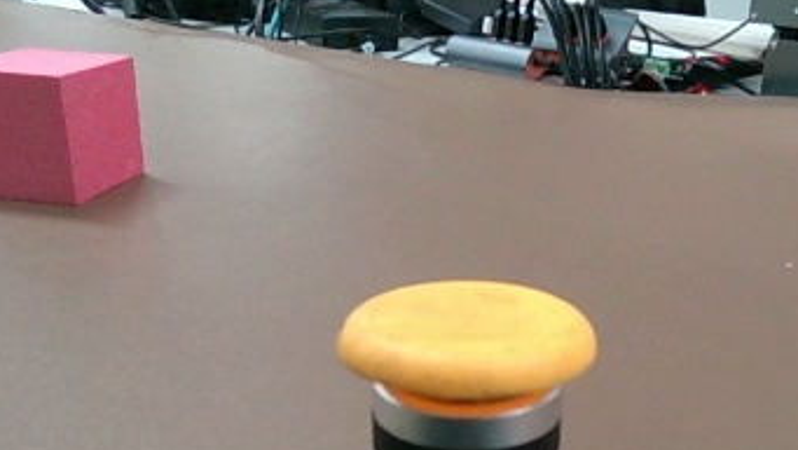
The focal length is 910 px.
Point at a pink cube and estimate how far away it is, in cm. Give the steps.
Pixel: (43, 123)
Opposite edges: (35, 50), (50, 202)
Size in the image = √((50 − 35)² + (202 − 50)²) = 153 px
Physical size ≈ 7.3 cm
Depth = focal length × physical size ÷ size in the image = 910 × 7.3 ÷ 153 = 43.4 cm
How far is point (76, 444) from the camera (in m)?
0.239
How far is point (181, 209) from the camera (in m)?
0.415
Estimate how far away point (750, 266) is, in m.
0.383
